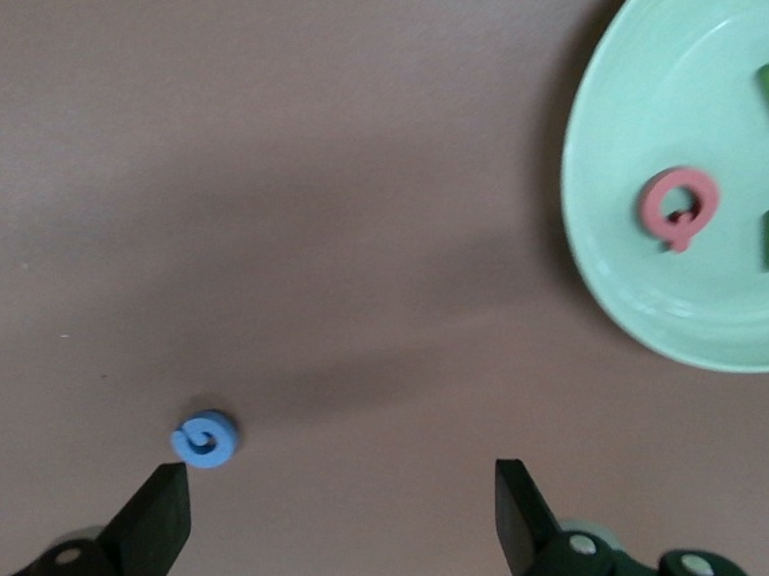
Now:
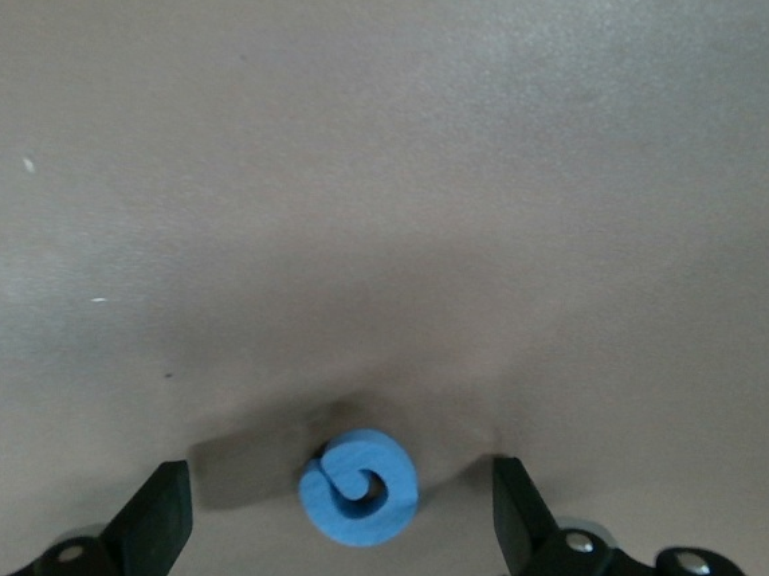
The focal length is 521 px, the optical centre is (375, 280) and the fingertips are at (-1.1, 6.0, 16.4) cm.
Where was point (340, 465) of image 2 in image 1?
[192, 428]
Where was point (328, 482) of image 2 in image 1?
[185, 436]
